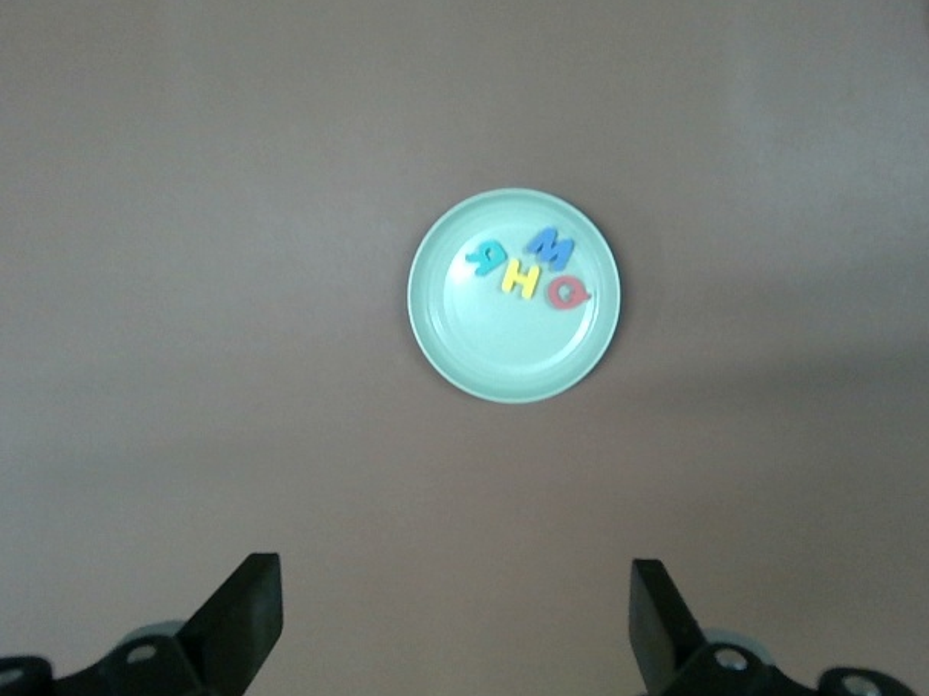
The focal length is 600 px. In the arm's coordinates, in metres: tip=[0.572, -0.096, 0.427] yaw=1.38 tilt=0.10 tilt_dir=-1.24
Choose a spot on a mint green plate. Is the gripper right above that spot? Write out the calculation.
Mint green plate: pixel (515, 346)
Spot straight below the gripper: (522, 367)
Offset right in the image ≈ -0.007 m
Offset up in the image ≈ 0.021 m
Image right, in the arm's axes = (cos(yaw), sin(yaw)) = (cos(1.38), sin(1.38)) = (0.190, 0.982)
Image up, in the arm's axes = (-sin(yaw), cos(yaw)) = (-0.982, 0.190)
Move = offset right · image right + offset up · image up = -0.007 · (0.190, 0.982) + 0.021 · (-0.982, 0.190) = (-0.022, -0.003) m
New position = tip + move = (0.572, -0.096) + (-0.022, -0.003) = (0.550, -0.099) m
Distance to move = √((-0.022)² + (-0.003)²) = 0.022 m
Lined up (within 0.02 m)? 0.022 ≥ 0.02, so no
